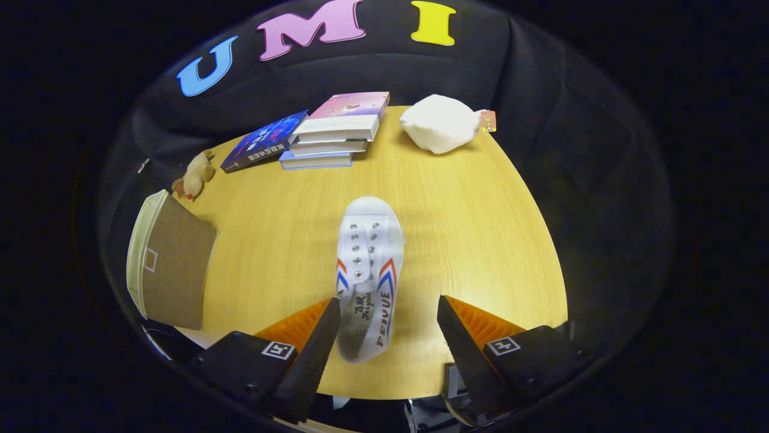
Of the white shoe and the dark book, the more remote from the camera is the dark book.
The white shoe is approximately 70 mm in width.
